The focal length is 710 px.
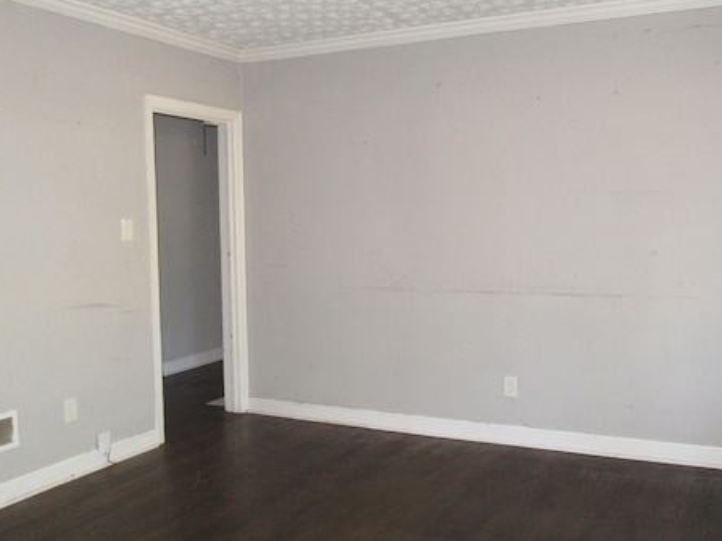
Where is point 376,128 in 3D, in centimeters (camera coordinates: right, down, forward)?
(10, -89, 445)

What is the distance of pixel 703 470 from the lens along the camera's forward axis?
143 inches

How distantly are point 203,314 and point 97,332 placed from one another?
267 centimetres

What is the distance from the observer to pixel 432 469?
3.80 m

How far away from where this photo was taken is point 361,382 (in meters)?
4.60

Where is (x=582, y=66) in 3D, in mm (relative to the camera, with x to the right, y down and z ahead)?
(1223, -1123, 3862)

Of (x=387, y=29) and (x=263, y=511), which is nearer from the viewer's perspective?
(x=263, y=511)

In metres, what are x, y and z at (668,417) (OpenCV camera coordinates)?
(1.66, 0.80, 3.75)

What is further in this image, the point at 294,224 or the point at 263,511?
the point at 294,224

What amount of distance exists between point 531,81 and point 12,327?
3.00m

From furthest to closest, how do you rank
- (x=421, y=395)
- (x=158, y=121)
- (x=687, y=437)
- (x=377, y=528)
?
(x=158, y=121) → (x=421, y=395) → (x=687, y=437) → (x=377, y=528)

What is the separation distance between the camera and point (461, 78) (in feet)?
13.7

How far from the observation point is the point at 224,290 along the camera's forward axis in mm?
4917

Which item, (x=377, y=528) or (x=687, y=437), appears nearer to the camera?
(x=377, y=528)

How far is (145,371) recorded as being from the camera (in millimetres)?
4202

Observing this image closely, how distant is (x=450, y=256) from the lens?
4.28 metres

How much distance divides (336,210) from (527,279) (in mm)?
1331

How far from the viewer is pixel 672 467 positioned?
145 inches

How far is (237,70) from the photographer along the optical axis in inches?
191

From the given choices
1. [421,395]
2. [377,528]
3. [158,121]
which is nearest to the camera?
[377,528]

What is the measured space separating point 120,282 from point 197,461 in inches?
42.9

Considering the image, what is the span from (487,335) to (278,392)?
1561 millimetres

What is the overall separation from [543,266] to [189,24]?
2.45m
